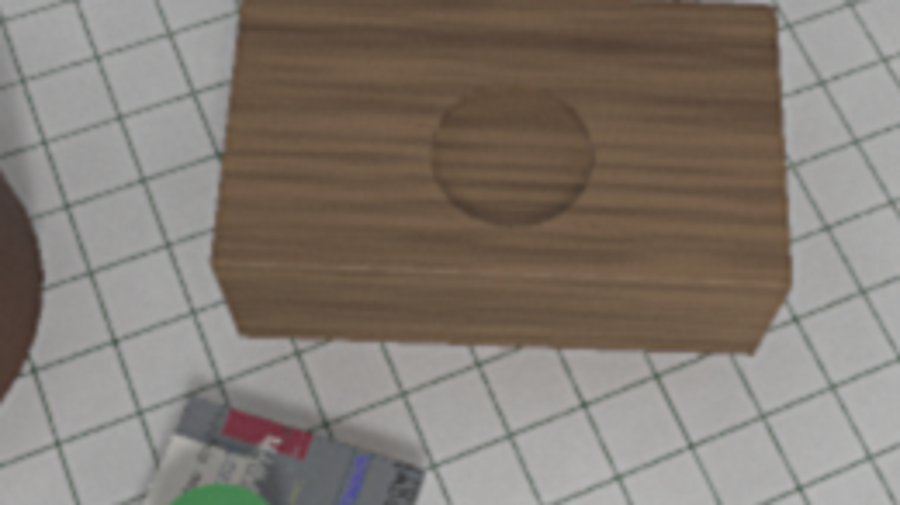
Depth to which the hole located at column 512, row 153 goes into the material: 4 mm
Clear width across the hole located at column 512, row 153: 41 mm
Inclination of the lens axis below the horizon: 65 deg
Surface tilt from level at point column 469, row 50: 0 deg
